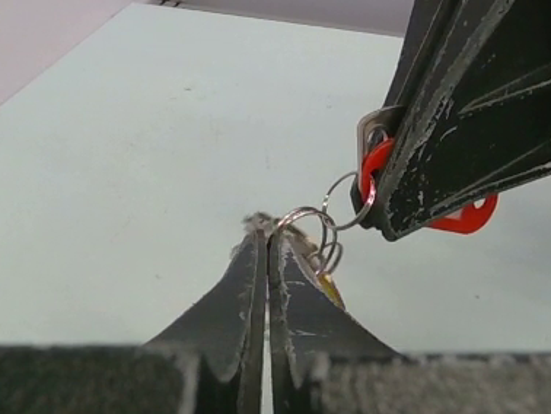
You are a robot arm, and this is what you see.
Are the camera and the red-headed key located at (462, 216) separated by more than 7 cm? yep
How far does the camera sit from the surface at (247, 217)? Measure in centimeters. Depth: 52.3 cm.
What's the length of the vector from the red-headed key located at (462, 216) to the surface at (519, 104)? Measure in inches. Best guess: 1.4 in.
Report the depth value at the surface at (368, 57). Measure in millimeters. That's 675 mm.
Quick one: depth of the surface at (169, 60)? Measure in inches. That's 29.6 in.
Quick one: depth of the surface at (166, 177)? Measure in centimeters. Around 58.8 cm.
